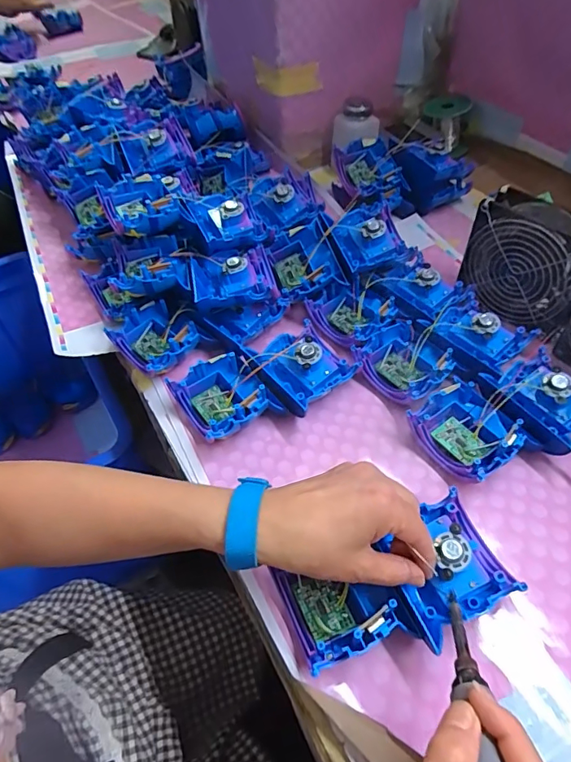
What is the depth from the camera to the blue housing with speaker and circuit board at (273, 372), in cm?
45.1
